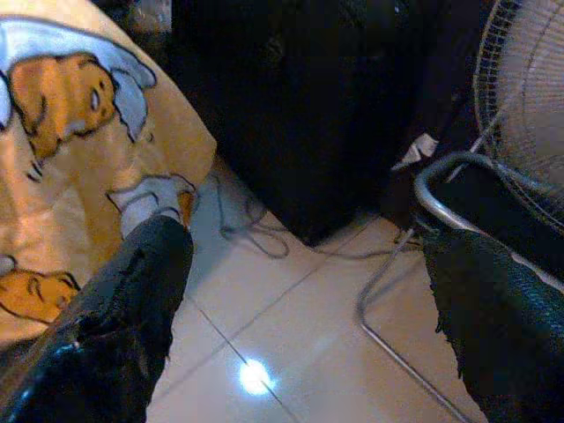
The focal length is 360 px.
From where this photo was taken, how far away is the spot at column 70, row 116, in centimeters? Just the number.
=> 47.7
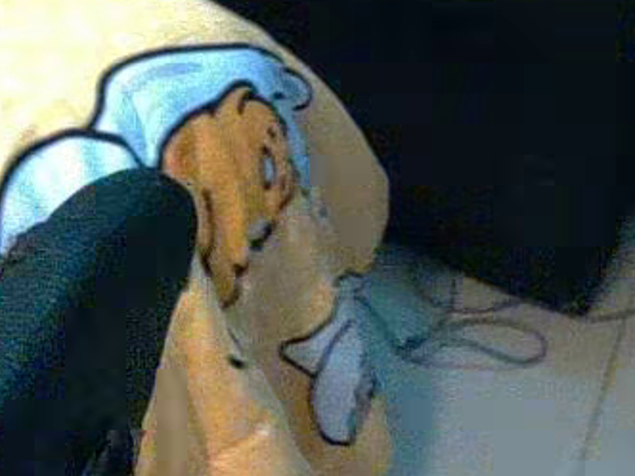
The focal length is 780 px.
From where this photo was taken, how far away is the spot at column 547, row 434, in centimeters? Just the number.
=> 91.8
